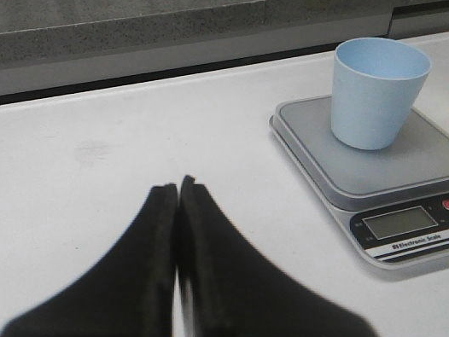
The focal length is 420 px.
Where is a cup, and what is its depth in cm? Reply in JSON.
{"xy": [375, 84], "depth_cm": 34.1}
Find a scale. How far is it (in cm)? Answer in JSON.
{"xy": [386, 196], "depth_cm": 35.1}
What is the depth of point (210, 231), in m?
0.090
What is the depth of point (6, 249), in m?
0.355
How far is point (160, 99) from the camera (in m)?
0.544
